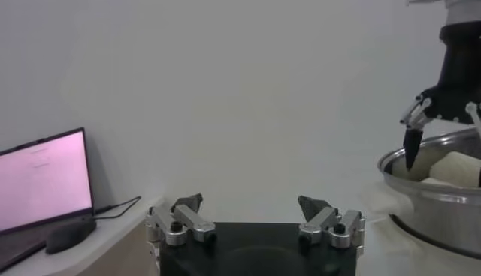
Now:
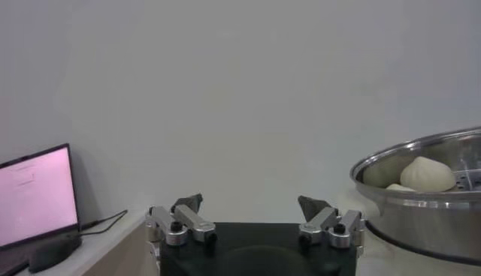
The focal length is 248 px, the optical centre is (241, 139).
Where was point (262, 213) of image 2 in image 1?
[277, 205]
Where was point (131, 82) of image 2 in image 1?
[146, 67]
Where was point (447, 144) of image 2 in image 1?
out of view
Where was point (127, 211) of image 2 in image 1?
[140, 198]
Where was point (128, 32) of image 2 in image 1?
[144, 15]
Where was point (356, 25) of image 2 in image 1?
[384, 11]
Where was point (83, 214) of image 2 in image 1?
[97, 198]
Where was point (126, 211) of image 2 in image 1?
[140, 197]
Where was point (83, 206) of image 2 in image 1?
[96, 191]
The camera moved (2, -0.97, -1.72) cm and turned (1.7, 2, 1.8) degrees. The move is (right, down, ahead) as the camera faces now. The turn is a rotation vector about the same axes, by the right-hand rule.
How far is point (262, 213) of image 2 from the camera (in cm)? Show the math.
Same point in image 1: (277, 205)
Lens distortion: small
Without the rotation = (277, 205) rotated by (-1.7, -2, -1.8) degrees = (271, 212)
Parallax in x = 271 - 262 = 9 px, too small to triangulate
Depth ≈ 68.1 cm
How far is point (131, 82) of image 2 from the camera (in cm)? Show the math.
Same point in image 1: (146, 67)
Lens distortion: small
Without the rotation = (146, 67) rotated by (-1.7, -2, -1.8) degrees = (135, 77)
Parallax in y = 77 - 82 = -5 px, too small to triangulate
Depth ≈ 68.8 cm
